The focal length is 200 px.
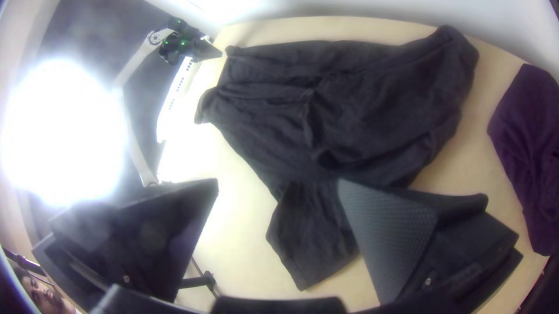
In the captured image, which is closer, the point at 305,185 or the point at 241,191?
the point at 305,185

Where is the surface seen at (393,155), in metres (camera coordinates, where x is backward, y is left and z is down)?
(-0.244, -0.157, 0.031)

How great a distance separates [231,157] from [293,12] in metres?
0.56

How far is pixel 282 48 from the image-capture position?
460 mm

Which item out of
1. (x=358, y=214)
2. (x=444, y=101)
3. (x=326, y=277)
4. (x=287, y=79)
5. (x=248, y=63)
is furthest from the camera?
(x=248, y=63)

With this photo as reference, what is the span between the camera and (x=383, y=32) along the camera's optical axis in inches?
12.03

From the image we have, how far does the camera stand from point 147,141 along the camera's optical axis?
101.9 cm

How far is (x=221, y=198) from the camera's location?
463mm

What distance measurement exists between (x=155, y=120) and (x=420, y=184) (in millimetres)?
1368

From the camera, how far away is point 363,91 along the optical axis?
27.7 centimetres

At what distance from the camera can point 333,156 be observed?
293 mm

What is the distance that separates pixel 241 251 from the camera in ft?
1.24

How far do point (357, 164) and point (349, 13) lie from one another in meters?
0.46

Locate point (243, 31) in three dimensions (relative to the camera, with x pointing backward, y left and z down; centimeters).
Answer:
(-64.1, 13.2, -36.7)

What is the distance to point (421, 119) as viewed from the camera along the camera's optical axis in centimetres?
22.2

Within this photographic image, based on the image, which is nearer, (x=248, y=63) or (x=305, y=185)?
(x=305, y=185)

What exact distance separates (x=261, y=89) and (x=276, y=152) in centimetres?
15.1

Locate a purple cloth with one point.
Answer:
[526, 150]
